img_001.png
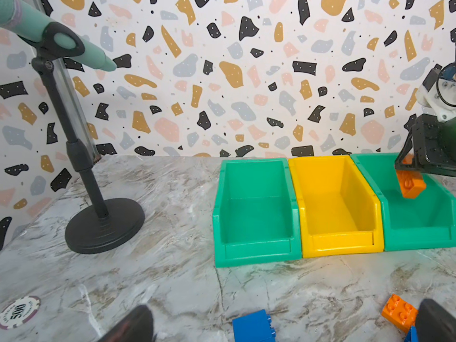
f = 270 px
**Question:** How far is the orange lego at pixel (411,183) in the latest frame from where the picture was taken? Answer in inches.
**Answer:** 14.8 inches.

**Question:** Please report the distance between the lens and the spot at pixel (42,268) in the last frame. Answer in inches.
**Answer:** 17.3 inches.

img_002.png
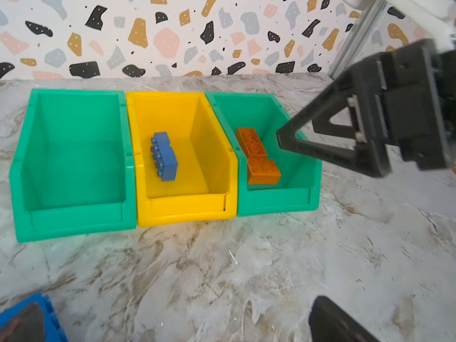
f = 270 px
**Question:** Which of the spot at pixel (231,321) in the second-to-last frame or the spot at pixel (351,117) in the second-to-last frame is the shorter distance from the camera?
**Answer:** The spot at pixel (231,321) in the second-to-last frame.

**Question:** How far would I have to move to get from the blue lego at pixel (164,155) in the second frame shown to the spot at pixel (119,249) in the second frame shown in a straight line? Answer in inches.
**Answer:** 5.1 inches.

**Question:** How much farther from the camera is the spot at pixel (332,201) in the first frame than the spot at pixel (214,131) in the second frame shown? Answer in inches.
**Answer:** 4.7 inches.

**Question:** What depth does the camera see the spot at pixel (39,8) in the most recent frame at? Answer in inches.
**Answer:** 15.5 inches.

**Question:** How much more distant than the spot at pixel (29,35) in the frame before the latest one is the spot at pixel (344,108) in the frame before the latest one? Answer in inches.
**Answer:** 8.8 inches.

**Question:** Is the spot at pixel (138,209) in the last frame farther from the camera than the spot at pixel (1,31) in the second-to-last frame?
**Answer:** No.

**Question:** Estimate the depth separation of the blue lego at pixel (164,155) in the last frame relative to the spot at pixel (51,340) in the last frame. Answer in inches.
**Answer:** 6.5 inches.

